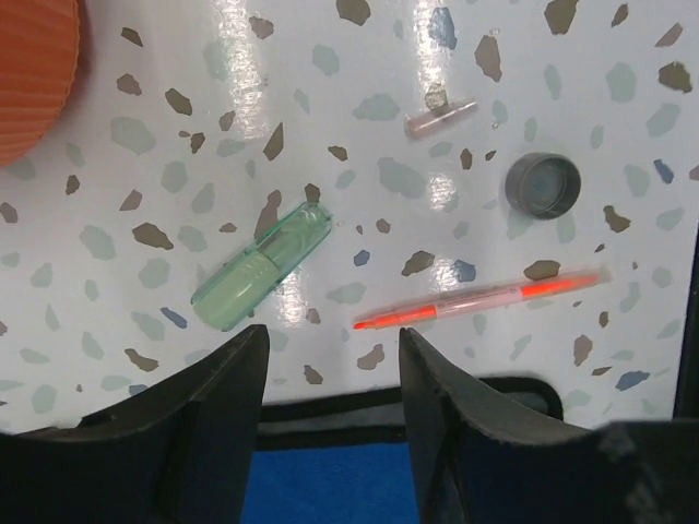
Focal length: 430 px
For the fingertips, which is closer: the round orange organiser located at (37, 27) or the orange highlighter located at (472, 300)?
The orange highlighter.
